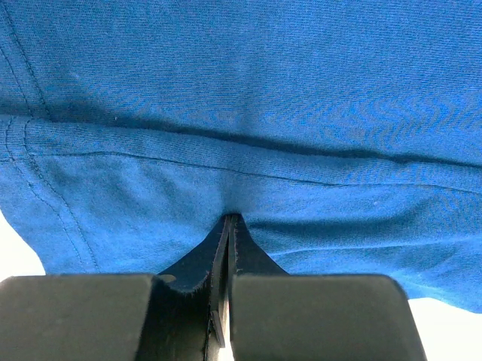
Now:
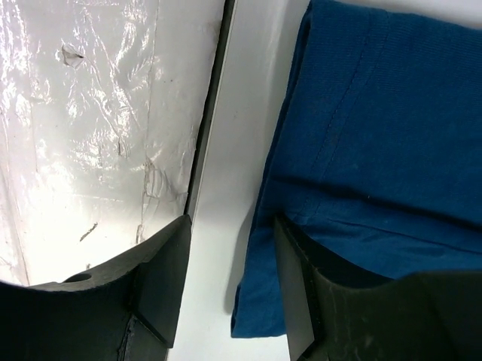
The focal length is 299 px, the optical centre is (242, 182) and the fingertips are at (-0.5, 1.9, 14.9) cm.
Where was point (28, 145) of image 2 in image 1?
out of view
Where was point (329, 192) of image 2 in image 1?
[48, 115]
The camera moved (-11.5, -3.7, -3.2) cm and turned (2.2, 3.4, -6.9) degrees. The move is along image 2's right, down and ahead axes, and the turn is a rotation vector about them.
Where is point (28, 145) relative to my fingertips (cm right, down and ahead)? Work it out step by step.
Match in image 1: out of view, so can't triangulate
Depth ≈ 13.3 cm
Right of the camera ≈ -9.7 cm
Down from the camera ≈ -1.7 cm
From the fingertips = (right, down, depth) − fingertips = (-9.7, -1.7, 13.3) − (-0.5, 1.9, 14.9) = (-9.2, -3.6, -1.6) cm
Between the fingers? no
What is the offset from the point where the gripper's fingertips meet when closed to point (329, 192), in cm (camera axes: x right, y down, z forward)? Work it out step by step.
Match in image 1: (48, 115)
Lens distortion: small
Without the rotation = (48, 115) rotated by (-2.2, -3.4, 6.9) degrees = (33, 100)
Parallax in x = 33 − 329 = -296 px
Pixels from centre = 33 − 242 = -209 px
Depth = (focal length × move right − pixels from centre × move ahead) ÷ parallax = (299 × (-11.5) − (-209) × (-3.2)) ÷ (-296) = (-3438.5 − 668.8) ÷ (-296) = -4107.3 ÷ (-296) = 13.9 cm
Right of the camera = (x − centre x) × depth ÷ focal length = (329 − 242) × 13.9 ÷ 299 = 4.0 cm
Down from the camera = (y − centre y) × depth ÷ focal length = (192 − 182) × 13.9 ÷ 299 = 0.5 cm
From the fingertips = (right, down, depth) − fingertips = (4.0, 0.5, 13.9) − (-0.5, 1.9, 14.9) = (4.5, -1.4, -1.0) cm
Between the fingers? maybe
